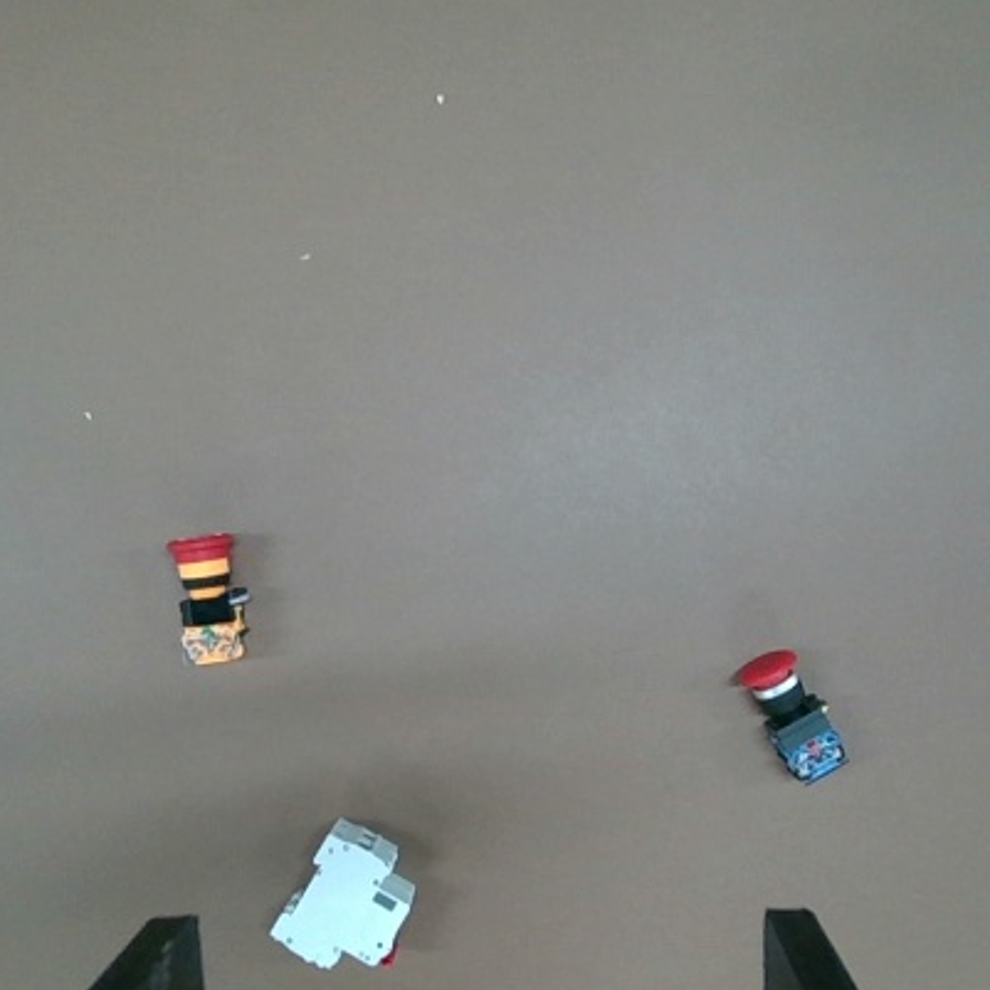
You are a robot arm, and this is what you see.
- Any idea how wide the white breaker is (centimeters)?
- around 6 cm
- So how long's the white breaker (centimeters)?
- around 8 cm
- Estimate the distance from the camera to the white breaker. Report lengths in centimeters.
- around 57 cm
